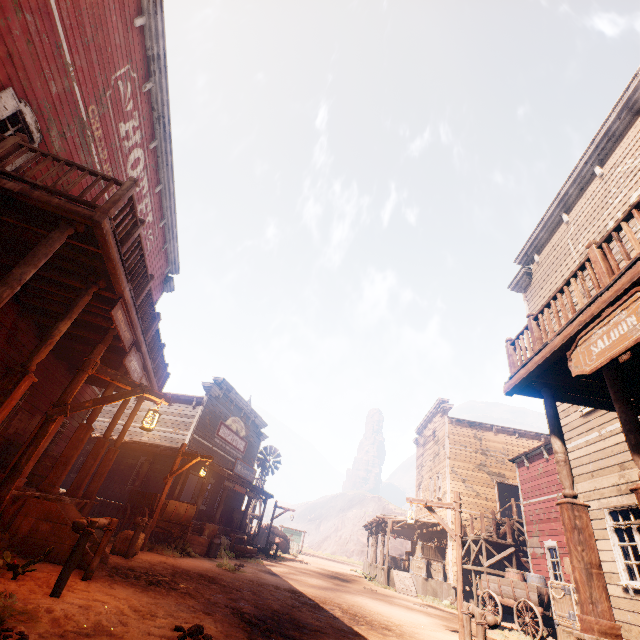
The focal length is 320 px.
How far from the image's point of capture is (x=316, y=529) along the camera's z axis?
7169 centimetres

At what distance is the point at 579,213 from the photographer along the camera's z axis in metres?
10.6

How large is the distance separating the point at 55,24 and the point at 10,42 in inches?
49.6

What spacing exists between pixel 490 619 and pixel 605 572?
5084 millimetres

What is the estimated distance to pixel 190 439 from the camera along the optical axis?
18.6 m

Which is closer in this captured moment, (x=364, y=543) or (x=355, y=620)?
(x=355, y=620)

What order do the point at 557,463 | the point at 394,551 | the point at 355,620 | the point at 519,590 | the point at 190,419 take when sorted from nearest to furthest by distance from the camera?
1. the point at 557,463
2. the point at 355,620
3. the point at 519,590
4. the point at 190,419
5. the point at 394,551

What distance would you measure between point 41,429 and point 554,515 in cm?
1832

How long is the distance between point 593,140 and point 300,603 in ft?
51.1

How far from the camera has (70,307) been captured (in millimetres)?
6129

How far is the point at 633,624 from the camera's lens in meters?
6.70

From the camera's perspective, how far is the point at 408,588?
17.8 metres

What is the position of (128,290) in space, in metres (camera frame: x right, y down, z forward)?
(-4.04, -0.62, 6.75)

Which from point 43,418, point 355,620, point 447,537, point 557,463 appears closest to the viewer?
point 557,463

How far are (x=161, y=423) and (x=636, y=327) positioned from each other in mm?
21511

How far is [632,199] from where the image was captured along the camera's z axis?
8422mm

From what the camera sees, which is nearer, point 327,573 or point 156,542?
point 156,542

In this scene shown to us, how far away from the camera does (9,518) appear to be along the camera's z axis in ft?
21.5

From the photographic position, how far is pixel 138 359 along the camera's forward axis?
8852 millimetres

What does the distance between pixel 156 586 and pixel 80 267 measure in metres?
6.50

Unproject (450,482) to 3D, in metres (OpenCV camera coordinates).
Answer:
(9.04, 11.26, 22.17)

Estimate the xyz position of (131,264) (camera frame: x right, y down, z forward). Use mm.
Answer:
(-4043, -1190, 6863)

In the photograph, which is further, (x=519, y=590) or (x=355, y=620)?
(x=519, y=590)
